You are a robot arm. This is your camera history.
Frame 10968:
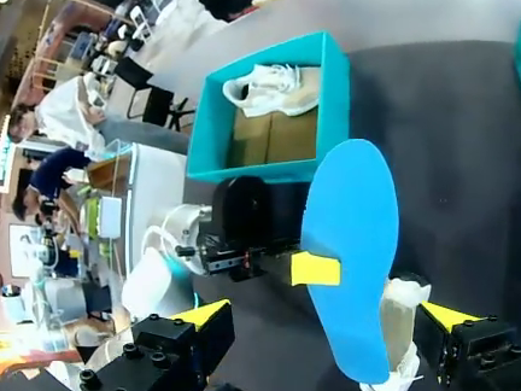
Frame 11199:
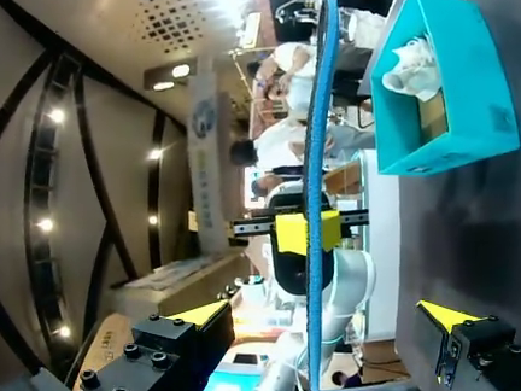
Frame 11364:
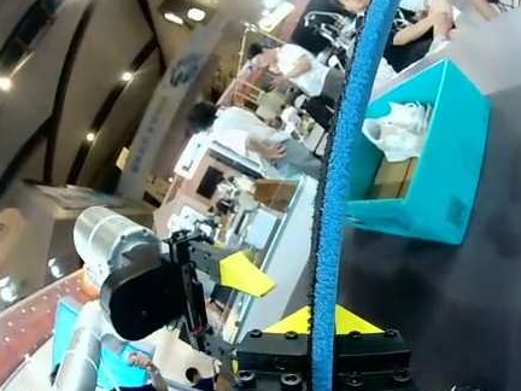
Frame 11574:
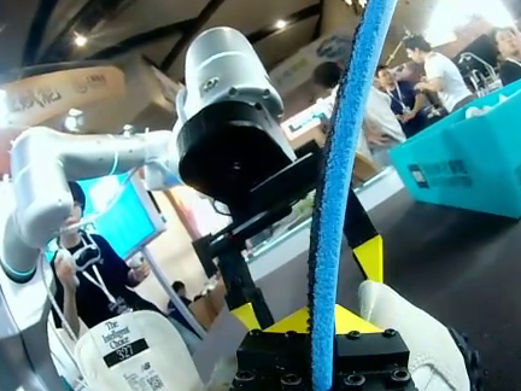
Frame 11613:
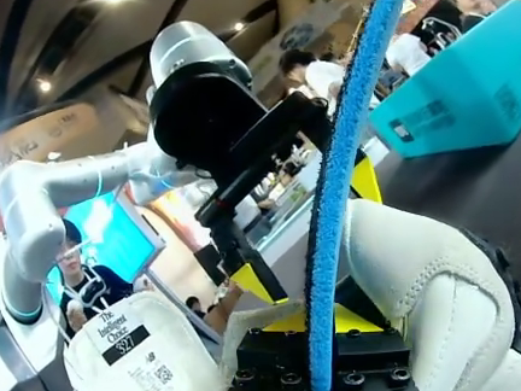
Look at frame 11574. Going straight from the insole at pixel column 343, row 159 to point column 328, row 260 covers 1 inch.
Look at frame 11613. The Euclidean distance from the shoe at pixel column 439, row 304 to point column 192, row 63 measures 7 inches.
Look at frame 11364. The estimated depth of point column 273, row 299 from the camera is 44 inches.
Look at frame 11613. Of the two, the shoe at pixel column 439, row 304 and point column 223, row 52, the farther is point column 223, row 52.
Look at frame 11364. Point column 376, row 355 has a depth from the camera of 2 inches.
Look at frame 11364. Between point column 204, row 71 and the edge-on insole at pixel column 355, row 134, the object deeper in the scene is point column 204, row 71.
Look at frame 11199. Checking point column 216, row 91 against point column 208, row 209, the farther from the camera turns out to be point column 208, row 209.
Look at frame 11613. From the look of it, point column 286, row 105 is 7 inches from the camera.
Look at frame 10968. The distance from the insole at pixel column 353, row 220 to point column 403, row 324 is 11 inches.
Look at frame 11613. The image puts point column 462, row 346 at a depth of 2 inches.
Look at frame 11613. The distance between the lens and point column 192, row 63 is 6 inches.
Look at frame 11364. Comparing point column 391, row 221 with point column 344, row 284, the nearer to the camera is point column 391, row 221.
